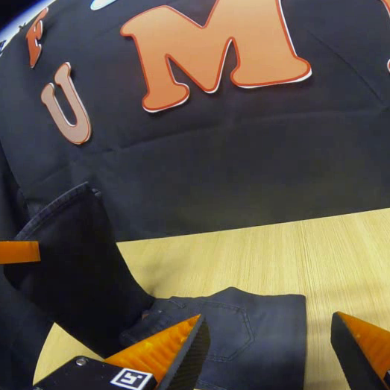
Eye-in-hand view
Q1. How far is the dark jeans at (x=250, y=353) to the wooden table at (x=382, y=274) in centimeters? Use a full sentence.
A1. The wooden table at (x=382, y=274) lies at a distance from the dark jeans at (x=250, y=353) of about 30.6 cm.

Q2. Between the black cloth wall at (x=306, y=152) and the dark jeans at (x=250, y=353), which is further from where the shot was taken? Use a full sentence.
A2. Of the dark jeans at (x=250, y=353) and the black cloth wall at (x=306, y=152), the one with the larger depth is the black cloth wall.

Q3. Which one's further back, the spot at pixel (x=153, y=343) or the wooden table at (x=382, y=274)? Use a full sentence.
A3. Between the spot at pixel (x=153, y=343) and the wooden table at (x=382, y=274), the object deeper in the scene is the wooden table at (x=382, y=274).

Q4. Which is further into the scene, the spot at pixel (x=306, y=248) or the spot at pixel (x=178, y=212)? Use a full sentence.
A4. Seen from the camera, of the spot at pixel (x=306, y=248) and the spot at pixel (x=178, y=212) the further one is the spot at pixel (x=178, y=212).

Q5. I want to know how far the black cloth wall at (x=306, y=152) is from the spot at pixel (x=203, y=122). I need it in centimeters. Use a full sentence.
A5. The real-world distance between the black cloth wall at (x=306, y=152) and the spot at pixel (x=203, y=122) is approximately 23.4 cm.

